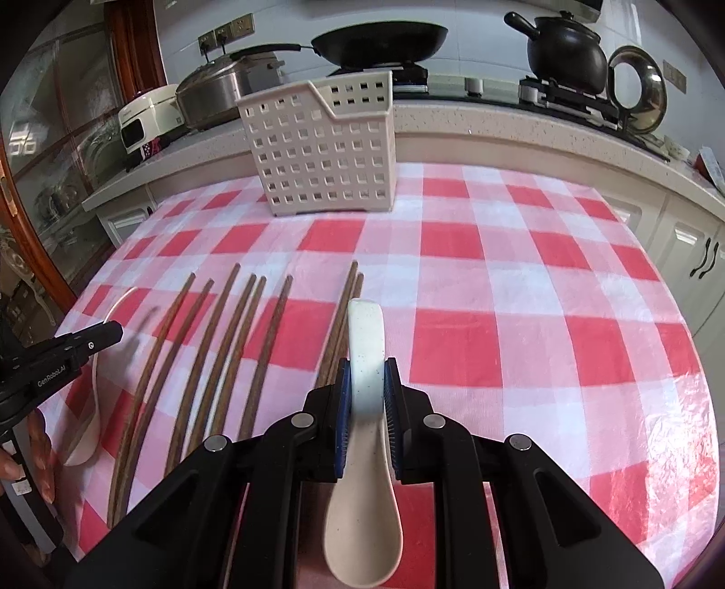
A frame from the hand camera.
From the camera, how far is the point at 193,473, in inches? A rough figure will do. About 2in.
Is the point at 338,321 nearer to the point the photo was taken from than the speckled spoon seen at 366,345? No.
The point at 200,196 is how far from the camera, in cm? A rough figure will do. I'd say 43cm.
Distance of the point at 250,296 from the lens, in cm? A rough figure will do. The point at 250,296 sits about 22cm away.
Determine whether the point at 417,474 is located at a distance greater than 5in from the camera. No.
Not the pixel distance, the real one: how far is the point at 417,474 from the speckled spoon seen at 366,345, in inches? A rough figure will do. roughly 2in
